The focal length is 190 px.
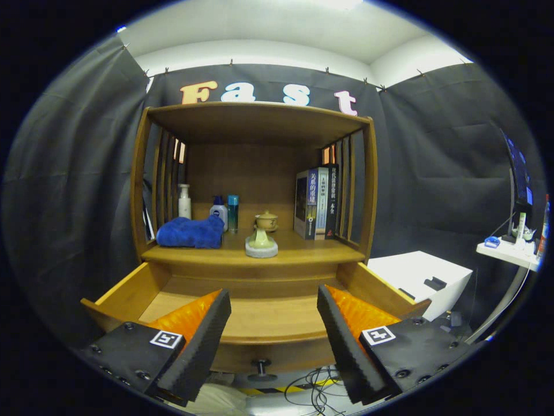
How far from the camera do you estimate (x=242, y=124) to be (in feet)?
1.48

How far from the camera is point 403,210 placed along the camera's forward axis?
1.04 metres

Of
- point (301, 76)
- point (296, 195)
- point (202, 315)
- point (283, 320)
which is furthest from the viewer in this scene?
point (301, 76)

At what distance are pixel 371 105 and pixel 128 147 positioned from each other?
1.68 meters

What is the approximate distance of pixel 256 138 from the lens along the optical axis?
584 mm

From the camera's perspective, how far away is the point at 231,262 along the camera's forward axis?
0.36 meters

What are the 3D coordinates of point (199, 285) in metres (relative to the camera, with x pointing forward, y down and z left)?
(0.428, 0.230, 0.204)

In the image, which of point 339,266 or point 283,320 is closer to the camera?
point 283,320

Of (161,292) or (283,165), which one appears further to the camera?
(283,165)

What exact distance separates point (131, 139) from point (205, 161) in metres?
0.77

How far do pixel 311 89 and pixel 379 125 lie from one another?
53.9cm

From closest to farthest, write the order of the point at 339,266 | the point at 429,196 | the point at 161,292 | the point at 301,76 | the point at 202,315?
the point at 202,315 → the point at 161,292 → the point at 339,266 → the point at 429,196 → the point at 301,76

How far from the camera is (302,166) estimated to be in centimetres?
70.7

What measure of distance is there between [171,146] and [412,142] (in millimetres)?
1358

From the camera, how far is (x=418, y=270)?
20.79 inches

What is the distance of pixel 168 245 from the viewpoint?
0.40 m

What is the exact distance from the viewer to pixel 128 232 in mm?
852

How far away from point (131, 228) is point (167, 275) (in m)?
0.72

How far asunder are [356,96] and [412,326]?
1.48m

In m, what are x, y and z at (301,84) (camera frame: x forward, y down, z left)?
(0.989, -0.946, -0.164)

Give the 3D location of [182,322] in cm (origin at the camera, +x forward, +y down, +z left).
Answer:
(8.0, 7.5, 5.5)

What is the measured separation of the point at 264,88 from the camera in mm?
962

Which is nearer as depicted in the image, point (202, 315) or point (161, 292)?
point (202, 315)
